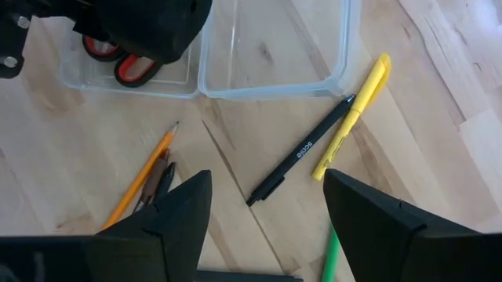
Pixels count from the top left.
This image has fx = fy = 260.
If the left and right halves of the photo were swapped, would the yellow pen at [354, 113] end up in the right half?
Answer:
no
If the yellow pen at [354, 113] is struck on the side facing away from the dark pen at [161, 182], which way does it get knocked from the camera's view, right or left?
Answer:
left
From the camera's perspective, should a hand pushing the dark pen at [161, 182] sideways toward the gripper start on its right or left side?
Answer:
left
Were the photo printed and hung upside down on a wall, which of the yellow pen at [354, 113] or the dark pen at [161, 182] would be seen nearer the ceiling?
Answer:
the dark pen
